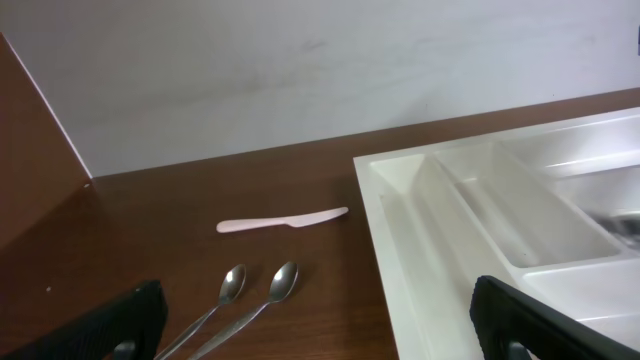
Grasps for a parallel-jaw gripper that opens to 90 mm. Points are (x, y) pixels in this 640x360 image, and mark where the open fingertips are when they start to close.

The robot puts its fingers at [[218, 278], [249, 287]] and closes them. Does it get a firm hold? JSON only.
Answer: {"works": true}

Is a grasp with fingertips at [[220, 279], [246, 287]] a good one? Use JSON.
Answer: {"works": true}

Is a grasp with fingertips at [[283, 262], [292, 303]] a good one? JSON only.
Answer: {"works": true}

